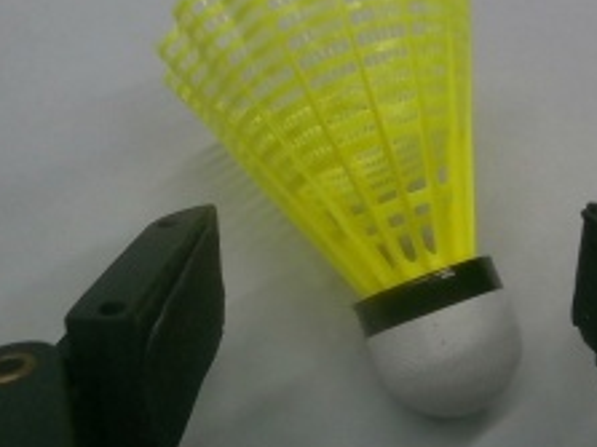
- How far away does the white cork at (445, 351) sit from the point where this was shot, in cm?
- 9.3 cm from the camera.
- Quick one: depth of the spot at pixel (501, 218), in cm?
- It's roughly 13.3 cm from the lens.
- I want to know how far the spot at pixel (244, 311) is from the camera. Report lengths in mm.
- Looks like 121 mm.
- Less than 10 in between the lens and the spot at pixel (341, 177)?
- yes
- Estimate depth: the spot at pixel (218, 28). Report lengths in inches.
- Its depth is about 3.7 in.
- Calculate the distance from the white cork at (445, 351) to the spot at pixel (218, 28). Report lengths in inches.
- They're about 2.5 in apart.
